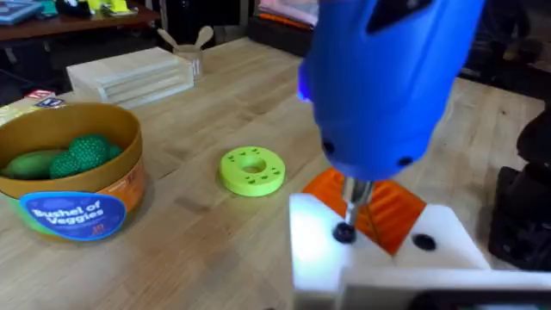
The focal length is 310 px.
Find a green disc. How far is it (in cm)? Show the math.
Location: (251, 164)
Edges: (219, 171), (284, 171)
Size in the image = 284 - 219 = 65 px
Physical size ≈ 8.5 cm
Depth = focal length * physical size / size in the image = 310 * 8.5 / 65 = 40.5 cm
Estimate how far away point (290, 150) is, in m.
0.490
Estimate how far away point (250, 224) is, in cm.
36.4
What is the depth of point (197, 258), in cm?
32.2
